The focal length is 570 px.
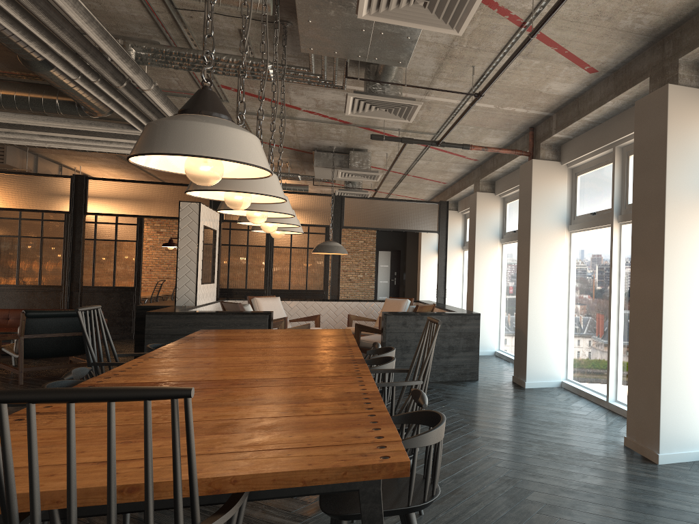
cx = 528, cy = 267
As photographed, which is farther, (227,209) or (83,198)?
(83,198)

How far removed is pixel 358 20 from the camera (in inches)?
141

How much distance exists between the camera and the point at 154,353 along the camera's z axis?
322 cm

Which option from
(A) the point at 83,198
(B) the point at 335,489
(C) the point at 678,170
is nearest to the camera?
(B) the point at 335,489

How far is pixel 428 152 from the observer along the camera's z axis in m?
8.40

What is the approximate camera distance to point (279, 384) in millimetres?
2406

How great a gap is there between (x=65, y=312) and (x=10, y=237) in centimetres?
504

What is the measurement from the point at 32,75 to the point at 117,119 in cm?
155

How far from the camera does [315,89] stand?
567 centimetres

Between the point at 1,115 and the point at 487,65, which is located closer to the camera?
the point at 487,65

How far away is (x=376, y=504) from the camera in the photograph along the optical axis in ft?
5.43

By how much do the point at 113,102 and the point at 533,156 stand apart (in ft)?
13.7

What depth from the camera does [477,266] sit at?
9273mm

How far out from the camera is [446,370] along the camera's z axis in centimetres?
687

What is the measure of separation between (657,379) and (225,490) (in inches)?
124

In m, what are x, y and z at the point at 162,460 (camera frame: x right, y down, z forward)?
(-0.91, 0.48, 1.41)

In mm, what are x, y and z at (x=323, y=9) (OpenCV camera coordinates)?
(-1251, -1562, 3430)

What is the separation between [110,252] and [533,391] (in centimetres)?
860

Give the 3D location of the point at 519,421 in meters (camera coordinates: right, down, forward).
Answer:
(-0.09, 1.36, 5.04)

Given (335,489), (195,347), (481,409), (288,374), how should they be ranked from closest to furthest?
(335,489), (288,374), (195,347), (481,409)

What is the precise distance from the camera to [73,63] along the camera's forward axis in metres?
4.07

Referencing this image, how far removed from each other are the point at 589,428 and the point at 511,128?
3.80 m

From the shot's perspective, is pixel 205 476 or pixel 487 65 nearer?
pixel 205 476
